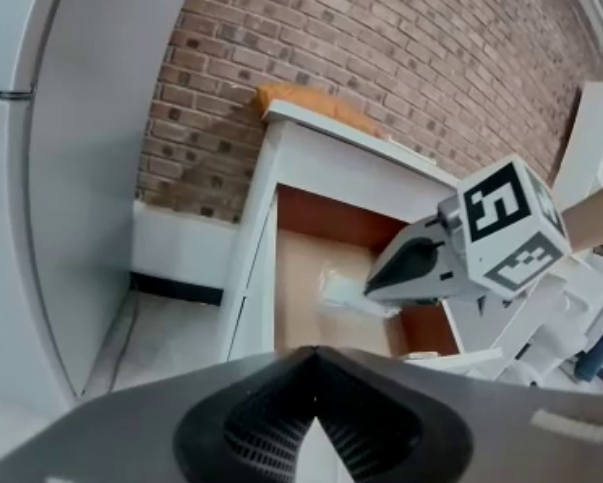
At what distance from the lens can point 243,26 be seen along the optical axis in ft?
1.969

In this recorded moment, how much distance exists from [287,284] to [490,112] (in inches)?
49.71

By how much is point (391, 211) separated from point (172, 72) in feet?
2.514

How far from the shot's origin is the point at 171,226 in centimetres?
81.0

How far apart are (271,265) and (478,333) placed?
0.898m

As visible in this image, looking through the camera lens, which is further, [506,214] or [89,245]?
[89,245]

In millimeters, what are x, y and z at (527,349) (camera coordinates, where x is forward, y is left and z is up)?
(985, -1232, -613)

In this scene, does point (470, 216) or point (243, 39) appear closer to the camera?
point (470, 216)

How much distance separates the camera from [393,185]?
0.338m

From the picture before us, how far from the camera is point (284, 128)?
0.280 m

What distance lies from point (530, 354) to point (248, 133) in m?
1.788

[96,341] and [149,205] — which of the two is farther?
[149,205]

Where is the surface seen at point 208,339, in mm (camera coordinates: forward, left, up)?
(844, 342, -360)

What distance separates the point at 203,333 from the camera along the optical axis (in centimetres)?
85.5

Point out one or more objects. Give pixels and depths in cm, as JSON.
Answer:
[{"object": "packet", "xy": [341, 290], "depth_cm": 27.2}, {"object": "drawer", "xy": [289, 279], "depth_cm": 39.6}]

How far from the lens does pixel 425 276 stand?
0.219 meters

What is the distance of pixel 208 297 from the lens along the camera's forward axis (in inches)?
37.44

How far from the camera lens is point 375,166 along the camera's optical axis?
12.49 inches
